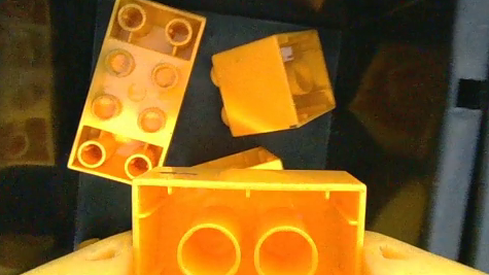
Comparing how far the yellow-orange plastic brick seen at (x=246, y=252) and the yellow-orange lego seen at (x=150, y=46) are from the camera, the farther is the yellow-orange lego.
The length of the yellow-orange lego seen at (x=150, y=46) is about 0.06 metres.
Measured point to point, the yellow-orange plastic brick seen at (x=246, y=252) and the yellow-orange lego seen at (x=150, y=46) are 0.08 metres apart.
